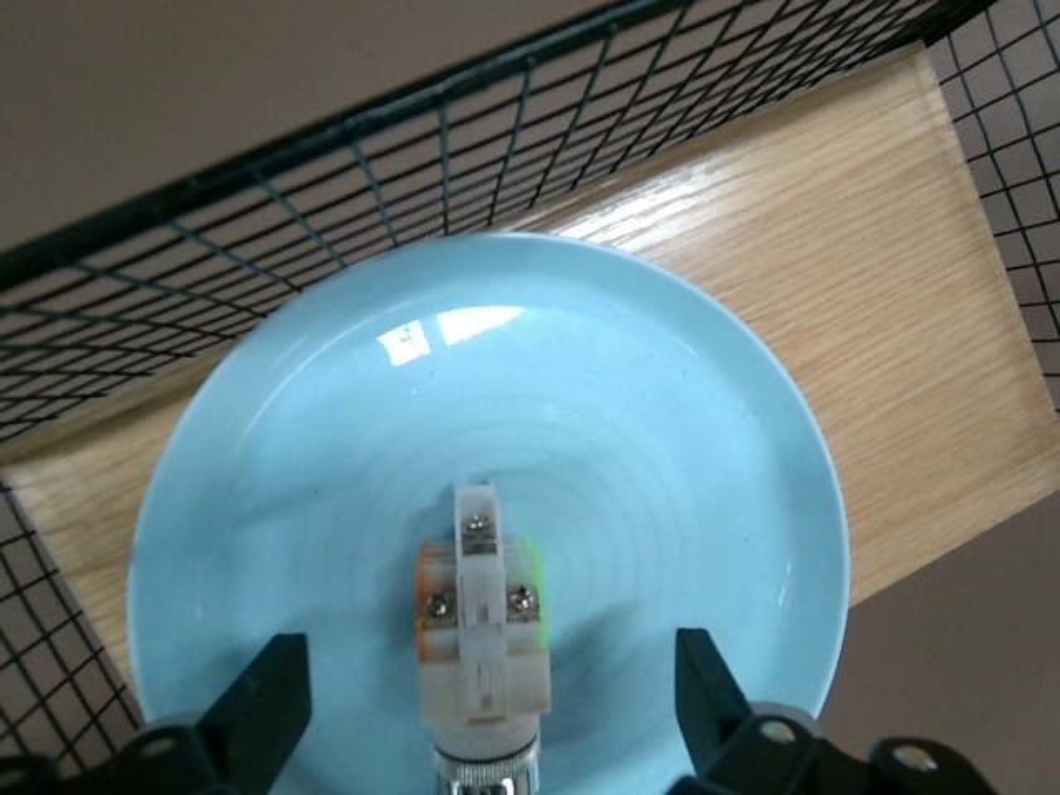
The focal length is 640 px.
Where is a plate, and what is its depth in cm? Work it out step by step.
Pixel: (298, 497)
Edges: (141, 514), (843, 514)
Apparent size = 843 - 141 = 702 px
True size ≈ 18.3 cm
Distance = focal length · true size / apparent size = 640 · 18.3 / 702 = 16.7 cm
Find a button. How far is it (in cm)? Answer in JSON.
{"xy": [481, 623], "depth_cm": 14.4}
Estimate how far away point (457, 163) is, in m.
0.125
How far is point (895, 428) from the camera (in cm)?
20.2
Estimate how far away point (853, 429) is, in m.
0.200
